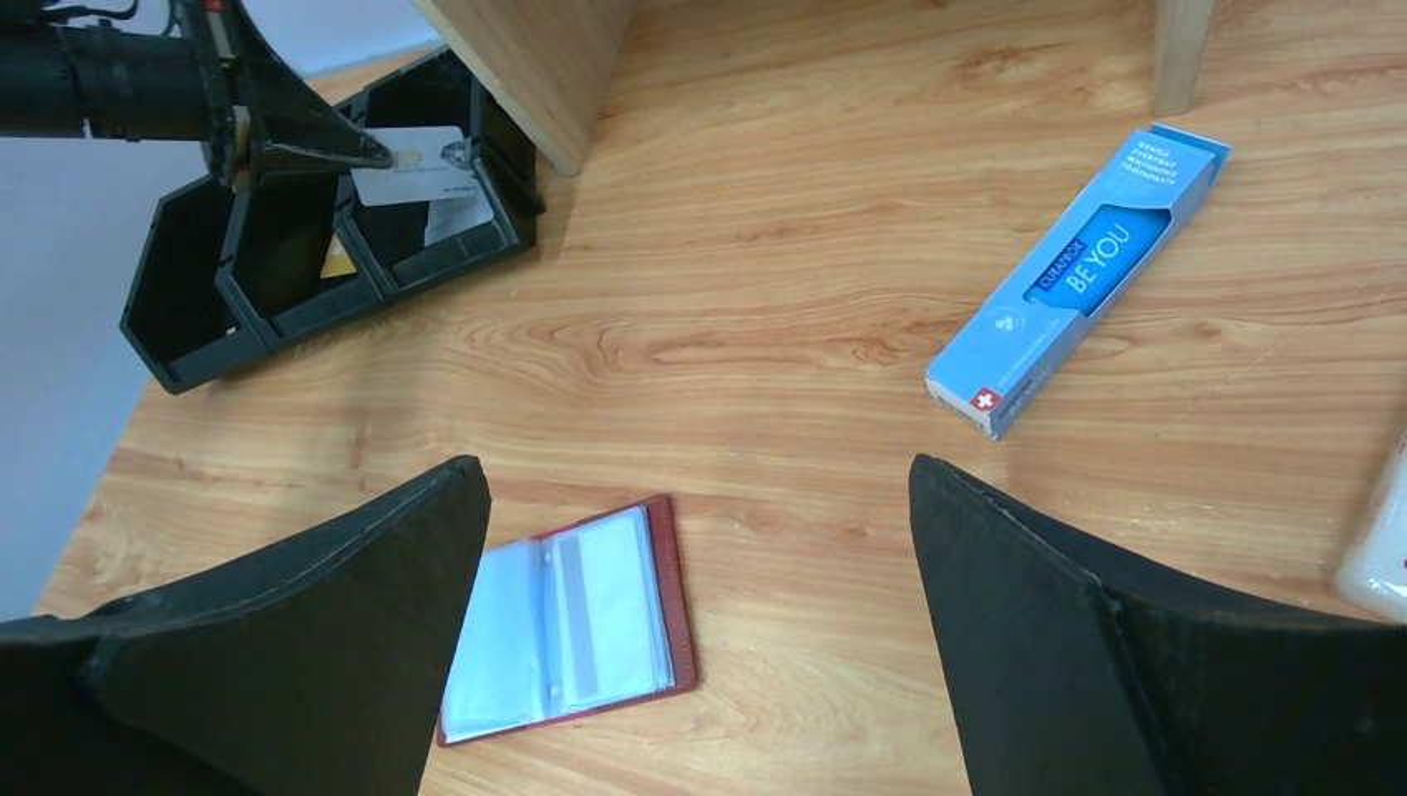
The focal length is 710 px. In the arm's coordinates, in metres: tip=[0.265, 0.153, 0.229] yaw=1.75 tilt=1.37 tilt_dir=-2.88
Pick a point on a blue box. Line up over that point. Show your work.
Blue box: pixel (1145, 191)
Where the gripper would land: (875, 631)
Offset right in the image ≈ 0.151 m
Offset up in the image ≈ 0.179 m
Image right, in the arm's axes = (cos(yaw), sin(yaw)) = (cos(1.75), sin(1.75)) = (-0.178, 0.984)
Image up, in the arm's axes = (-sin(yaw), cos(yaw)) = (-0.984, -0.178)
Move = offset right × image right + offset up × image up = 0.151 × (-0.178, 0.984) + 0.179 × (-0.984, -0.178) = (-0.203, 0.117) m
New position = tip + move = (0.265, 0.153) + (-0.203, 0.117) = (0.062, 0.270) m
Distance to move = √((-0.203)² + 0.117²) = 0.234 m
Lined up to begin with (within 0.02 m)? 0.234 ≥ 0.02, so no
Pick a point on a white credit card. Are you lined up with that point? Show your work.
White credit card: pixel (432, 173)
Where the gripper would land: (875, 631)
Offset right in the image ≈ -0.251 m
Offset up in the image ≈ 0.307 m
Image right, in the arm's axes = (cos(yaw), sin(yaw)) = (cos(1.75), sin(1.75)) = (-0.178, 0.984)
Image up, in the arm's axes = (-sin(yaw), cos(yaw)) = (-0.984, -0.178)
Move = offset right × image right + offset up × image up = -0.251 × (-0.178, 0.984) + 0.307 × (-0.984, -0.178) = (-0.257, -0.302) m
New position = tip + move = (0.265, 0.153) + (-0.257, -0.302) = (0.008, -0.149) m
Distance to move = √((-0.257)² + (-0.302)²) = 0.397 m
Lined up (within 0.02 m)? 0.397 ≥ 0.02, so no
